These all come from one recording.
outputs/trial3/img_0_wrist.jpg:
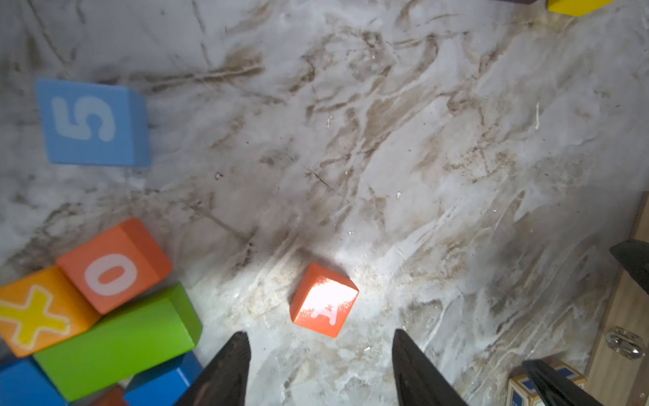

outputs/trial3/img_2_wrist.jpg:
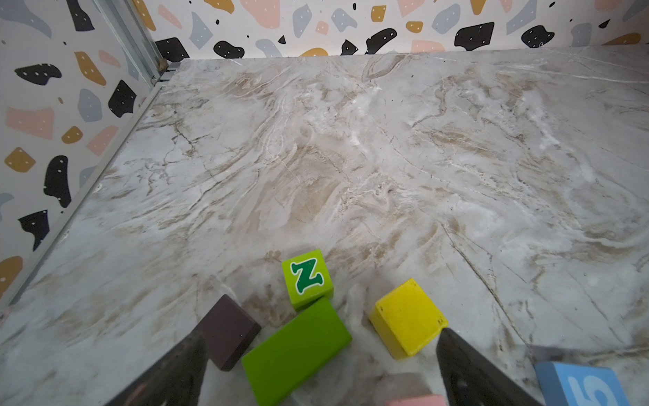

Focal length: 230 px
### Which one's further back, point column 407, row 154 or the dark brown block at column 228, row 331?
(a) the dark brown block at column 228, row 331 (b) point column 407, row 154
(b)

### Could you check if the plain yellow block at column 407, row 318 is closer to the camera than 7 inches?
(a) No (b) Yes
(b)

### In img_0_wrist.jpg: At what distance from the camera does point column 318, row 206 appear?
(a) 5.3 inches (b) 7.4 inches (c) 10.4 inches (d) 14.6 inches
(a)

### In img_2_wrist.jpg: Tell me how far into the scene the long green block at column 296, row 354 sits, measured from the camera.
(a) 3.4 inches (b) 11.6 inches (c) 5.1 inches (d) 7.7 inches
(c)

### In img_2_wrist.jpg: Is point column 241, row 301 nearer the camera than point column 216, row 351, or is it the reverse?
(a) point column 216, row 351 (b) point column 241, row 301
(a)

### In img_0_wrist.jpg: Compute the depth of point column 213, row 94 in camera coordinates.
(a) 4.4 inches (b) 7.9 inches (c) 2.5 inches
(a)

